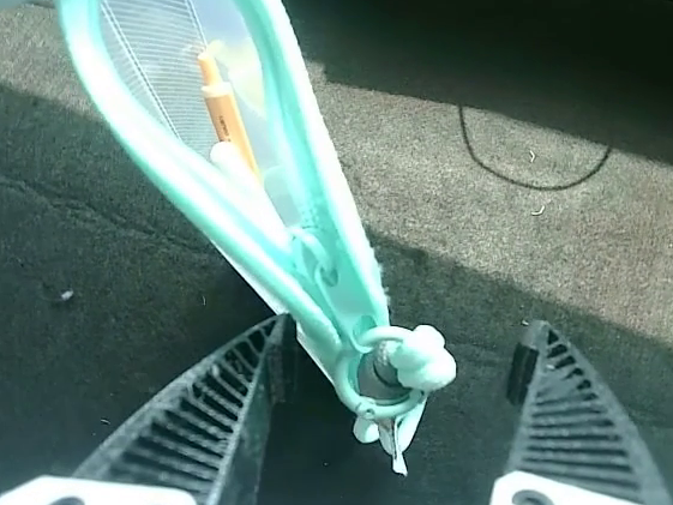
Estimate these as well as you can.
Q1. Give the 3D distance separating the point at [371, 208] and the point at [658, 44]. (Unit: centimetres) Use a full sentence.
A1. The straight-line distance between the point at [371, 208] and the point at [658, 44] is 22.4 centimetres.

Q2. what is distance of the point at [359, 211] to the camera
(Unit: centimetres) Use a full sentence.
A2. The depth at the point at [359, 211] is 33.8 centimetres.

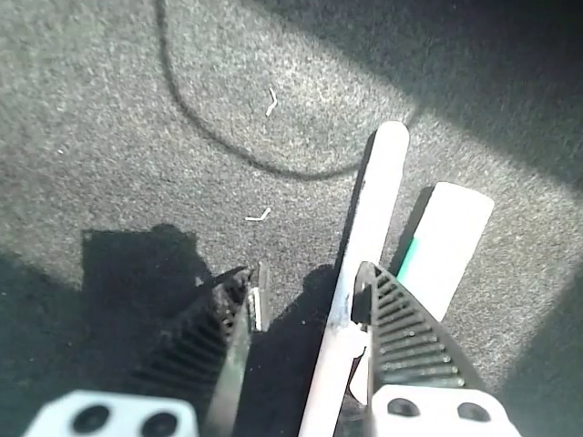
Q3. Give the 3D distance separating the point at [16, 375] and the white pen @ [373, 228]. (Unit: centimetres) Use a full sentence.
A3. The straight-line distance between the point at [16, 375] and the white pen @ [373, 228] is 13.6 centimetres.

Q4. what is distance of the white pen @ [373, 228] to the camera
(Unit: centimetres) Use a full sentence.
A4. The depth at the white pen @ [373, 228] is 14.9 centimetres.

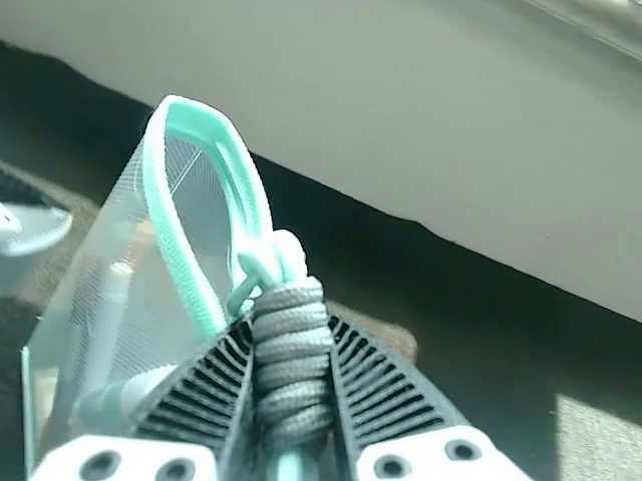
Q5. Give the 3D distance separating the point at [104, 83] and the point at [19, 288]. (Unit: centimetres) Use a full sentence.
A5. The straight-line distance between the point at [104, 83] and the point at [19, 288] is 24.9 centimetres.

Q6. what is distance of the point at [579, 387] to the camera
(Unit: centimetres) Use a full sentence.
A6. The depth at the point at [579, 387] is 43.6 centimetres.

